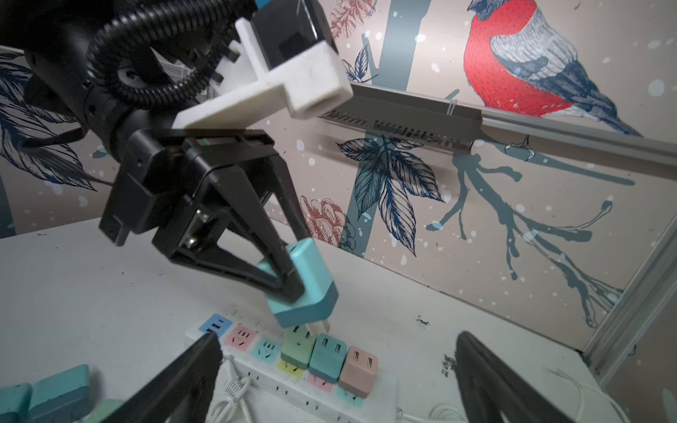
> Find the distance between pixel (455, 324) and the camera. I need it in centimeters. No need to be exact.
The camera's distance to pixel (455, 324) comes out to 52 centimetres.
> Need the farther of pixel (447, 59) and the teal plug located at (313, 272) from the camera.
Measured from the camera, the farther of pixel (447, 59) and the teal plug located at (313, 272) is pixel (447, 59).
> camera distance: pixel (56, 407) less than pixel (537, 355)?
Yes.
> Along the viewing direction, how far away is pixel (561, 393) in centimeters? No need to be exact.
The camera is separated from pixel (561, 393) by 42 centimetres.
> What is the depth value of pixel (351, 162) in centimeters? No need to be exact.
Seen from the camera, pixel (351, 162) lies at a depth of 70 centimetres.
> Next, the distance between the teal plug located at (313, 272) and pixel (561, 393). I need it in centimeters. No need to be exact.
As the crow flies, the teal plug located at (313, 272) to pixel (561, 393) is 56 centimetres.
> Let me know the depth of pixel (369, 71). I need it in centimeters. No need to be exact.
Pixel (369, 71) sits 63 centimetres from the camera.
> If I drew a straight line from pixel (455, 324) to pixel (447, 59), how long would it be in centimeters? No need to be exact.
The distance of pixel (455, 324) from pixel (447, 59) is about 57 centimetres.
